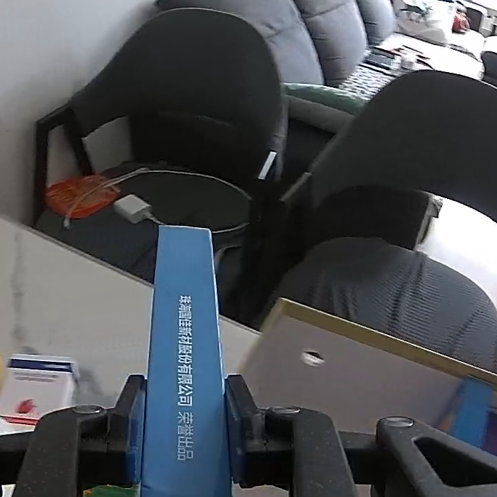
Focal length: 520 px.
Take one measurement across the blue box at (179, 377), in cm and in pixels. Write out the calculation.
True size ≈ 1.9 cm
Edge pixels: (147, 377), (223, 377)
Size in pixels = 223 − 147 = 76 px
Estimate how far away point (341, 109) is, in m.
1.100
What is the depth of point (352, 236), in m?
1.077
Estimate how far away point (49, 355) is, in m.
0.447
